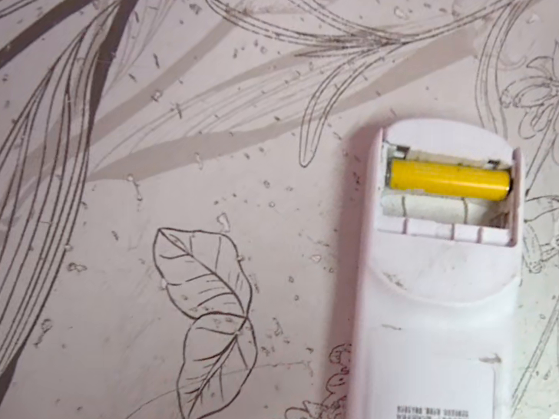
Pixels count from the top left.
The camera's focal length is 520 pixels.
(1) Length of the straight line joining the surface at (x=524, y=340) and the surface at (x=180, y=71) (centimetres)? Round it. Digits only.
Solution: 16
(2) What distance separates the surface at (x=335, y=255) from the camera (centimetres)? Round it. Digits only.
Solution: 19
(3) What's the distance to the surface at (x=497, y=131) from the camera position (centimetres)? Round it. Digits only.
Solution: 20
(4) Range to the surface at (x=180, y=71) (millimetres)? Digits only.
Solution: 209
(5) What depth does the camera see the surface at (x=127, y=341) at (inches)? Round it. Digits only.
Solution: 7
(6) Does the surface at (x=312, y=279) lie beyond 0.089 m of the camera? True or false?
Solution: True
